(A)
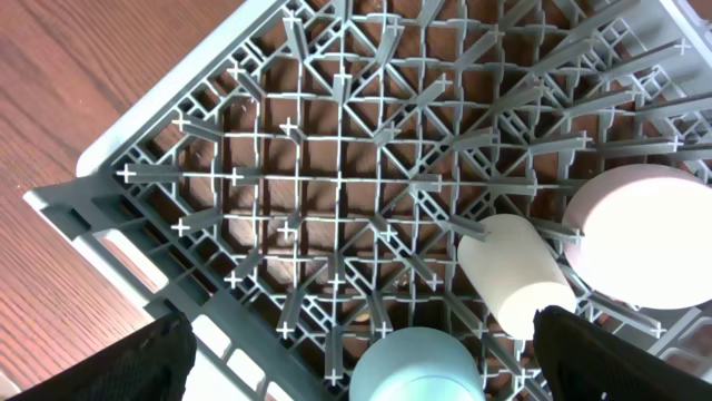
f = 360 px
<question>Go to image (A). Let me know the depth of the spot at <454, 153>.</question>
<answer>About 345 millimetres</answer>
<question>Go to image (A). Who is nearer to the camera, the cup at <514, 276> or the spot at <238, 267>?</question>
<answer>The cup at <514, 276></answer>
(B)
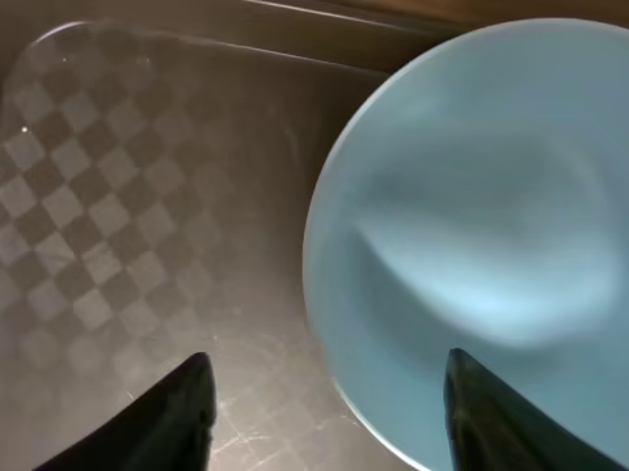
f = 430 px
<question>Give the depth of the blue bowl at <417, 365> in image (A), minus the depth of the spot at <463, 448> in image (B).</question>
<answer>196 millimetres</answer>
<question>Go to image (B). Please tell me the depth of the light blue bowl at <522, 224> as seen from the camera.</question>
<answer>About 148 millimetres</answer>
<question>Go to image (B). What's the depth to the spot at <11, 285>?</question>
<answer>About 161 millimetres</answer>
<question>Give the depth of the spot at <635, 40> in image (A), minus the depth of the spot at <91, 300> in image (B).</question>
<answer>191 millimetres</answer>
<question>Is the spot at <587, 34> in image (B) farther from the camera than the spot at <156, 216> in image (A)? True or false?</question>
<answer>False</answer>
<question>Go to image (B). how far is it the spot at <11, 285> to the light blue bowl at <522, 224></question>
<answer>About 189 millimetres</answer>
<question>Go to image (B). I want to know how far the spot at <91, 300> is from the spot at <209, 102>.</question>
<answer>About 86 millimetres</answer>
